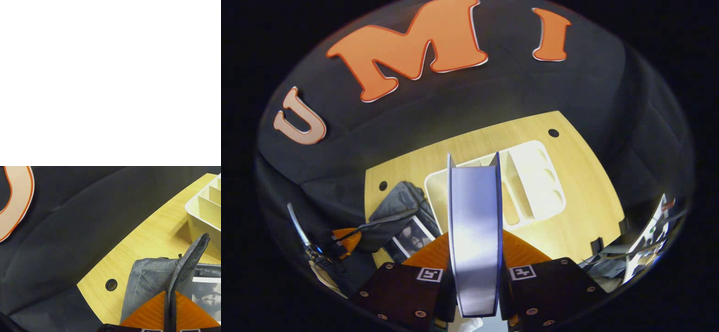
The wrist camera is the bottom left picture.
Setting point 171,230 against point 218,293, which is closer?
point 218,293

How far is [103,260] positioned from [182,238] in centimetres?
37.4

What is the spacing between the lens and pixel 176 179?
1.768ft

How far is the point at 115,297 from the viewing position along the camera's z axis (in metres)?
0.48

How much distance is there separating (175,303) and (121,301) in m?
0.39

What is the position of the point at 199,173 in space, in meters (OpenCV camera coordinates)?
(0.536, -0.597, 0.588)

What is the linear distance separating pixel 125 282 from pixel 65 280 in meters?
0.28

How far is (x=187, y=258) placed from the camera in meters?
0.13

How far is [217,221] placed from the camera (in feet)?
1.00

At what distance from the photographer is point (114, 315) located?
1.437 ft

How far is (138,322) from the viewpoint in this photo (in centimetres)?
8.4

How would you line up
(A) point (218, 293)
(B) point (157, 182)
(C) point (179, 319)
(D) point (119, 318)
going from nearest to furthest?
(C) point (179, 319), (A) point (218, 293), (D) point (119, 318), (B) point (157, 182)

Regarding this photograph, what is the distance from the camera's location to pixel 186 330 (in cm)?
5.8

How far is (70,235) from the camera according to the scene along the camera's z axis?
17.72 inches

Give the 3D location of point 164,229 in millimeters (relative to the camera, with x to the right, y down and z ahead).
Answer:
(238, -100, 538)

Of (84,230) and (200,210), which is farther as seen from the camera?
(84,230)

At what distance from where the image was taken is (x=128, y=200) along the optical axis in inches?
19.23

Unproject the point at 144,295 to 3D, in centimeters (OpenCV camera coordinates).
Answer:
(9.8, 17.1, 39.2)

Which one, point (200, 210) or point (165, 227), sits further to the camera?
point (165, 227)

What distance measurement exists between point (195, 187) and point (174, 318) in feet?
2.74

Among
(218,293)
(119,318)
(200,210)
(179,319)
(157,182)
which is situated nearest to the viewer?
(179,319)

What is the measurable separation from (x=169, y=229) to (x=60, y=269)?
509 millimetres
